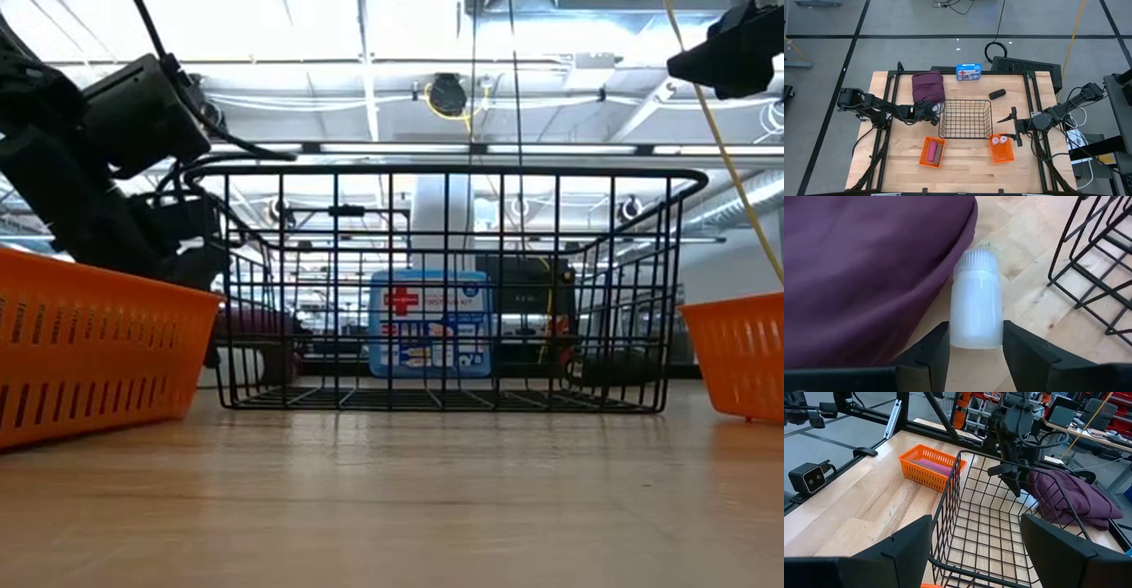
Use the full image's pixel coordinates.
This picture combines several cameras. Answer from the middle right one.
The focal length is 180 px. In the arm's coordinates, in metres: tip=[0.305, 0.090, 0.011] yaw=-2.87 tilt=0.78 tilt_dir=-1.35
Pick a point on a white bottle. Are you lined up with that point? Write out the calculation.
White bottle: at (974, 305)
Spot straight below the gripper: (975, 326)
Offset right in the image ≈ -0.001 m
Offset up in the image ≈ 0.011 m
Image right, in the arm's axes = (cos(yaw), sin(yaw)) = (cos(-2.87), sin(-2.87)) = (-0.963, -0.268)
Image up, in the arm's axes = (-sin(yaw), cos(yaw)) = (0.268, -0.963)
Move = offset right × image right + offset up × image up = -0.001 × (-0.963, -0.268) + 0.011 × (0.268, -0.963) = (0.004, -0.010) m
Target = tip + move = (0.305, 0.090) + (0.004, -0.010) = (0.309, 0.080) m
Distance to move = √(0.004² + (-0.010)²) = 0.011 m
Lined up (within 0.02 m)? 0.011 < 0.02, so yes
